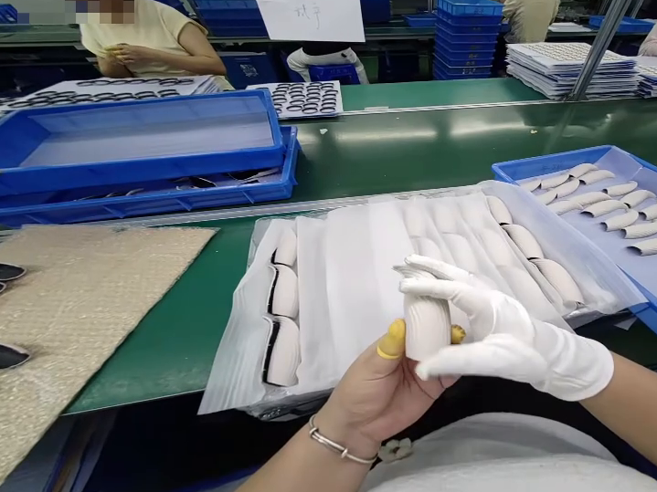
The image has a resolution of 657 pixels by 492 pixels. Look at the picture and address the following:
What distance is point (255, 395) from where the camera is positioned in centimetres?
36.6

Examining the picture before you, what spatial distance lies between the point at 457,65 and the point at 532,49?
3.850 feet

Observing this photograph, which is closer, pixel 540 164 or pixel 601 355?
pixel 601 355

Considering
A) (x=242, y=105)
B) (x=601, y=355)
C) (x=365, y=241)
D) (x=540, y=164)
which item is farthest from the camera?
(x=242, y=105)

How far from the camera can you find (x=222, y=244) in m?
0.663

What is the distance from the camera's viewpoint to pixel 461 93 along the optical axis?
135.1 cm

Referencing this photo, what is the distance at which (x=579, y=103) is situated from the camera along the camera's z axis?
834 millimetres

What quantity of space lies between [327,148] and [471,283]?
3.443 metres

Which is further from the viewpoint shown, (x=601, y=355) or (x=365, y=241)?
(x=365, y=241)

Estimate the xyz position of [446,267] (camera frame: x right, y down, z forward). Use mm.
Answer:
(98, 25, 227)

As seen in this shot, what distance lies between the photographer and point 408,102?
72.47 inches

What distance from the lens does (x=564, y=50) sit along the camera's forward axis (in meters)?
0.877

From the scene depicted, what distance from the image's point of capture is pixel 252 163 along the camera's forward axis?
2.428 feet

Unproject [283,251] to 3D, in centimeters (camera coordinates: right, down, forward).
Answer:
(-6.2, 1.0, 52.2)

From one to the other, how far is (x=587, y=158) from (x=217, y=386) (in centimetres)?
92.1

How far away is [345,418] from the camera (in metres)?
0.243

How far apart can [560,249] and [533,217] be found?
89 millimetres

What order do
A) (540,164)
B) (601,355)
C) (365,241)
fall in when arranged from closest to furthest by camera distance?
(601,355) < (365,241) < (540,164)

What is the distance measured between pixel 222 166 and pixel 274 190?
0.153 meters

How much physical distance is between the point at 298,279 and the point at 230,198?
0.370 metres

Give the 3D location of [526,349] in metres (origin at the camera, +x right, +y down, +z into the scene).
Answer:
(0.136, 0.099, 0.175)

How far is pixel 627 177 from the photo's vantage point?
47.6cm
